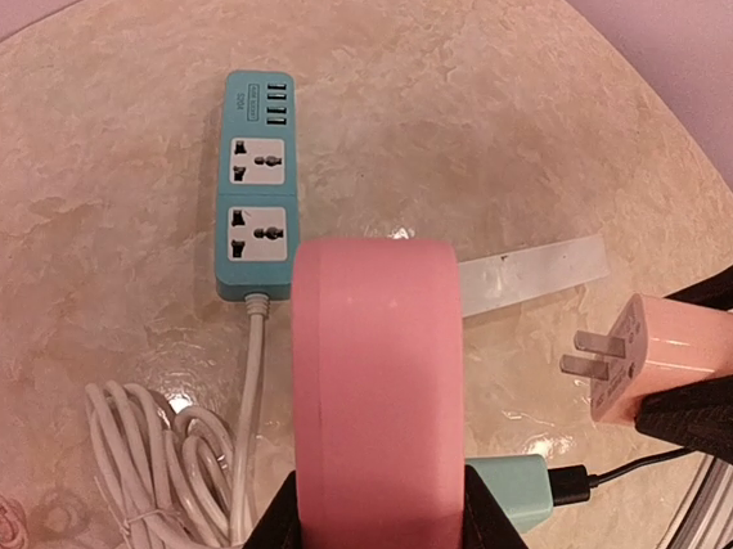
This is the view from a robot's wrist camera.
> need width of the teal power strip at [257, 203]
~4.7 centimeters
